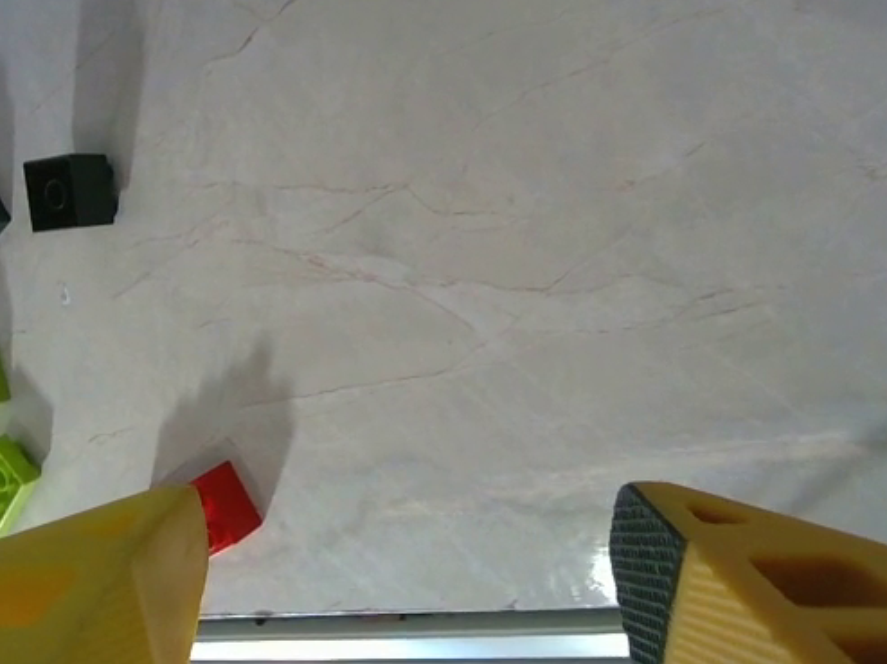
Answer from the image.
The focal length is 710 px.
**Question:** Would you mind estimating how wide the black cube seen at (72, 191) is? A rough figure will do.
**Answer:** 4 centimeters

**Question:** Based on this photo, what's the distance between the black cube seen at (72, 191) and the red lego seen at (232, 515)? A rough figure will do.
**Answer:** 15 centimeters

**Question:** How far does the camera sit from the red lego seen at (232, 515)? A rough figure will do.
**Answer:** 30 centimeters

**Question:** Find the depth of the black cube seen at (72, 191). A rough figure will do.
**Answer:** 30 centimeters

